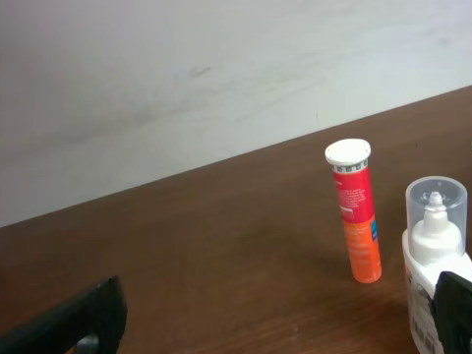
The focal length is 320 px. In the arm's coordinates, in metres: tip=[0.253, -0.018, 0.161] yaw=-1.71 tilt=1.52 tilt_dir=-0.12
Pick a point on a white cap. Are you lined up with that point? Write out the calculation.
White cap: at (347, 151)
Going straight down, the gripper lands: below the picture
Offset right in the picture ≈ 0.041 m
Offset up in the picture ≈ 0.153 m
Picture right, in the arm's axes = (cos(yaw), sin(yaw)) = (cos(-1.71), sin(-1.71)) = (-0.139, -0.990)
Picture up, in the arm's axes = (-sin(yaw), cos(yaw)) = (0.990, -0.139)
Move = offset right × picture right + offset up × picture up = 0.041 × (-0.139, -0.990) + 0.153 × (0.990, -0.139) = (0.146, -0.062) m
Goal = tip + move = (0.253, -0.018) + (0.146, -0.062) = (0.399, -0.080) m
Distance to move = √(0.146² + (-0.062)²) = 0.159 m
Lined up (within 0.02 m)? 0.159 ≥ 0.02, so no
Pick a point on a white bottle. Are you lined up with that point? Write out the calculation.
White bottle: at (435, 255)
Going straight down, the gripper lands: below the picture
Offset right in the picture ≈ 0.072 m
Offset up in the picture ≈ 0.070 m
Picture right, in the arm's axes = (cos(yaw), sin(yaw)) = (cos(-1.71), sin(-1.71)) = (-0.139, -0.990)
Picture up, in the arm's axes = (-sin(yaw), cos(yaw)) = (0.990, -0.139)
Move = offset right × picture right + offset up × picture up = 0.072 × (-0.139, -0.990) + 0.070 × (0.990, -0.139) = (0.059, -0.081) m
Goal = tip + move = (0.253, -0.018) + (0.059, -0.081) = (0.312, -0.099) m
Distance to move = √(0.059² + (-0.081)²) = 0.100 m
Lined up (within 0.02 m)? 0.100 ≥ 0.02, so no
